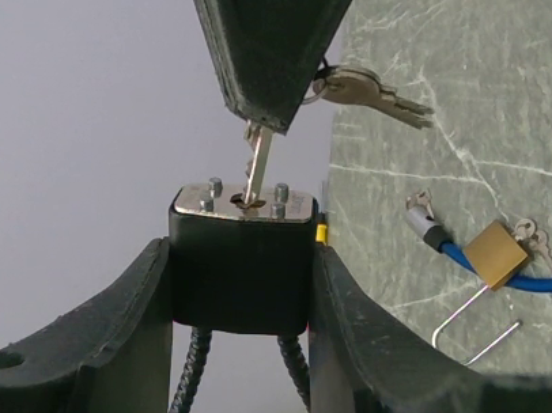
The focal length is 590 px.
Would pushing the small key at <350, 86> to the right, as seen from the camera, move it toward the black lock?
no
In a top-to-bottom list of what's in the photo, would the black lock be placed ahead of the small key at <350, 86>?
no
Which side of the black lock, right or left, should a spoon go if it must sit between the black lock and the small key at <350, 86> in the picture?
right
